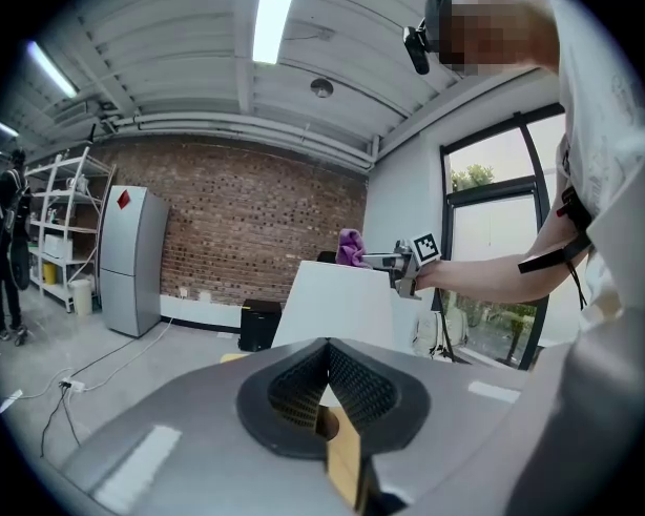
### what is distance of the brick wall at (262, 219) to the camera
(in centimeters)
In this image, the depth of the brick wall at (262, 219) is roughly 187.4 cm.

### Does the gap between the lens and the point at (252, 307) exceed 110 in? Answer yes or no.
No.

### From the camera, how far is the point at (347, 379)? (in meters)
Along the camera's viewing axis, the point at (347, 379) is 0.077 m out.

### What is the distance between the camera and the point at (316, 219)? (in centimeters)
Looking through the camera, the point at (316, 219) is about 209.6 cm away.

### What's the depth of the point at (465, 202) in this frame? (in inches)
The depth of the point at (465, 202) is 44.2 in.

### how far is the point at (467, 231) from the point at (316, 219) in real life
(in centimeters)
The distance from the point at (316, 219) to the point at (467, 231) is 171.9 cm.

